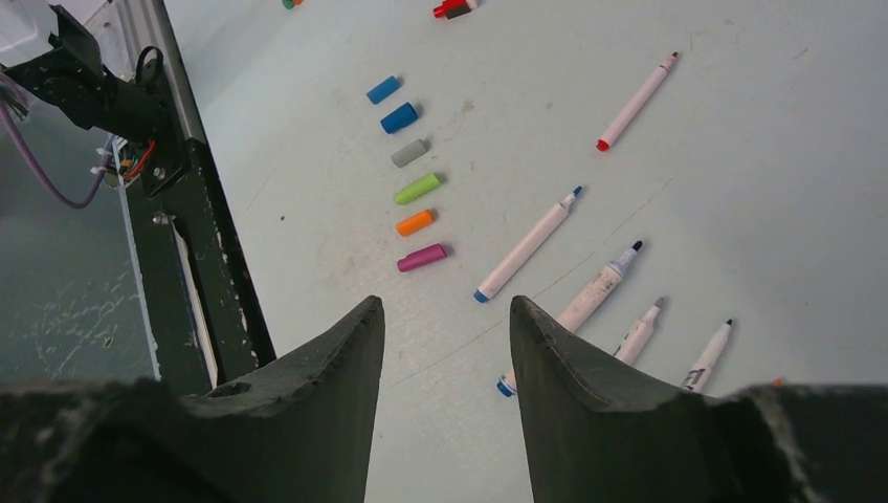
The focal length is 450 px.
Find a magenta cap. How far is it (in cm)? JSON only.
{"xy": [426, 256], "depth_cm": 36.1}
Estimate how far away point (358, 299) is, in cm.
38.9
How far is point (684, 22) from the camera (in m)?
0.329
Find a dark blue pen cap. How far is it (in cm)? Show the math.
Position in the image: (399, 119)
Opposite edges: (383, 129), (414, 109)
Size in the image = √((414 - 383)² + (129 - 109)²) = 37 px
True size ≈ 3.3 cm
Depth = focal length × true size / size in the image = 450 × 3.3 / 37 = 40.1 cm
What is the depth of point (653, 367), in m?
0.286
